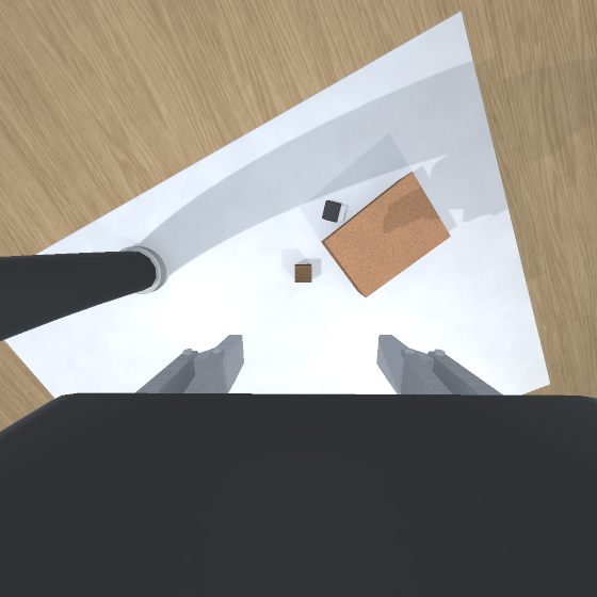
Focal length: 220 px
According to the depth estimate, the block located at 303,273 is 39.7 centimetres from the camera.
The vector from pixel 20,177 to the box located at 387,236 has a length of 194.1 centimetres.
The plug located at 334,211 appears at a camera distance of 39.3 centimetres.
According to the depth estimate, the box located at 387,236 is 35.9 centimetres from the camera.
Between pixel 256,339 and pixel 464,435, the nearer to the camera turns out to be pixel 464,435.
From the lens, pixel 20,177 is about 118.7 centimetres away.
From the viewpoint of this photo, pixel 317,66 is 107.1 centimetres away.
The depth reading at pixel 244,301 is 44.1 centimetres.
